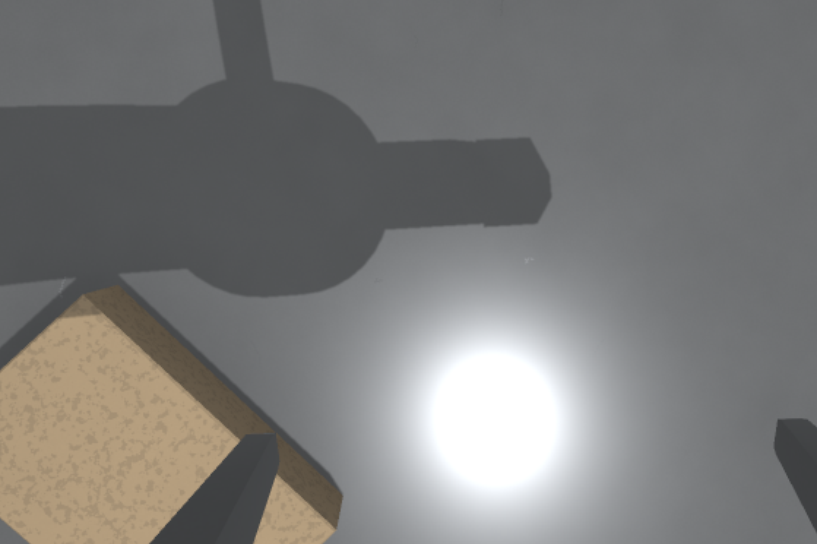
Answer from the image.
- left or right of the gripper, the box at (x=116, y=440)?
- Left
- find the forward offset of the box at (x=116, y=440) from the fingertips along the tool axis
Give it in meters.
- About 0.083 meters
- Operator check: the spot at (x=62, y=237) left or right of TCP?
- Left
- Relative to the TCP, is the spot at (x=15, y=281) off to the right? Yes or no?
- No
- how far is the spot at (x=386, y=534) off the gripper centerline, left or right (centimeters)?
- 4.9 centimeters left
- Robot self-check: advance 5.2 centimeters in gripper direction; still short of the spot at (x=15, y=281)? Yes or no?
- Yes
